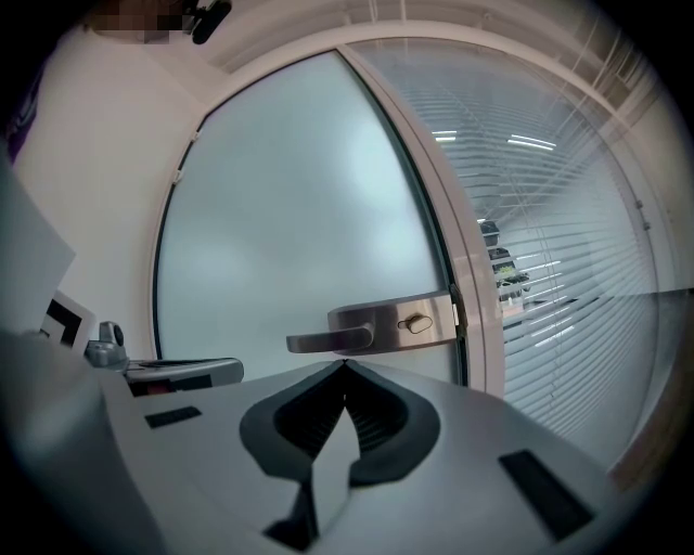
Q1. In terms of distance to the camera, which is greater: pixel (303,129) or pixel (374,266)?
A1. Pixel (303,129)

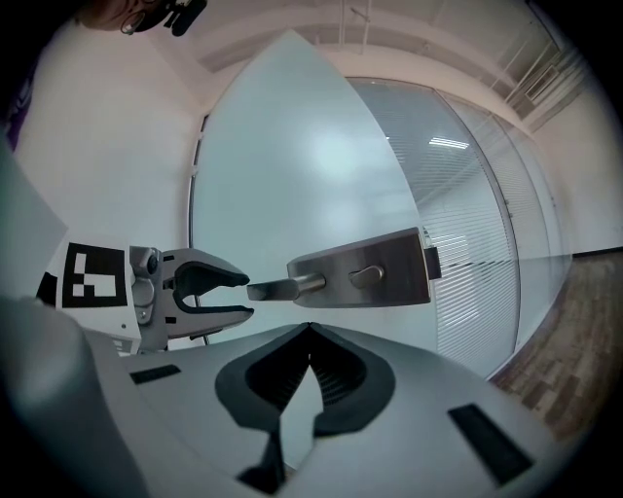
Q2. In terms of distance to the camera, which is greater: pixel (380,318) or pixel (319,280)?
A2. Pixel (380,318)

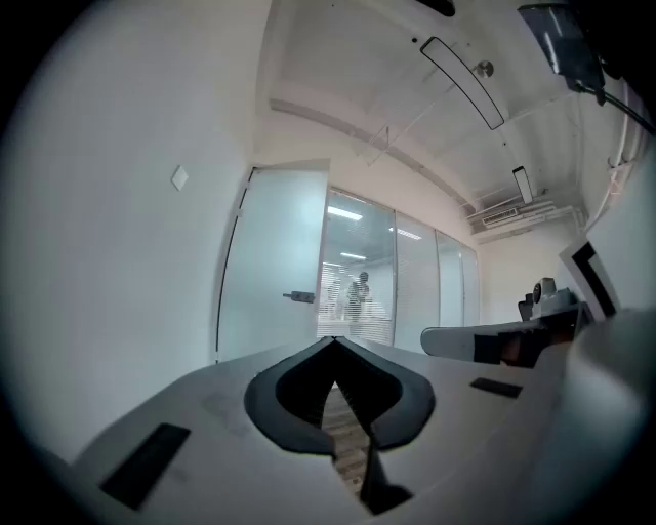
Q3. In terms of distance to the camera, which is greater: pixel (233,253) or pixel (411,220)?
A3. Pixel (411,220)

